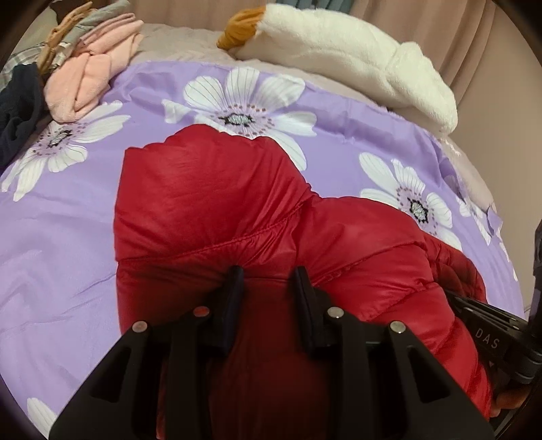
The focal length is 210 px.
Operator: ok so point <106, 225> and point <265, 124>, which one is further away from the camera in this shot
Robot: point <265, 124>
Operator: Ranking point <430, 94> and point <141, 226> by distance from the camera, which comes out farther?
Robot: point <430, 94>
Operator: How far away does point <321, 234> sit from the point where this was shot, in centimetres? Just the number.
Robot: 12.2
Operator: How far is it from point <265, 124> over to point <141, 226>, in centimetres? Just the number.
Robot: 22.5
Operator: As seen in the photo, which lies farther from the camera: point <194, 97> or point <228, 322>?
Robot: point <194, 97>
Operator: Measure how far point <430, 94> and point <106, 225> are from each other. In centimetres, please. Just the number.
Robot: 55.7
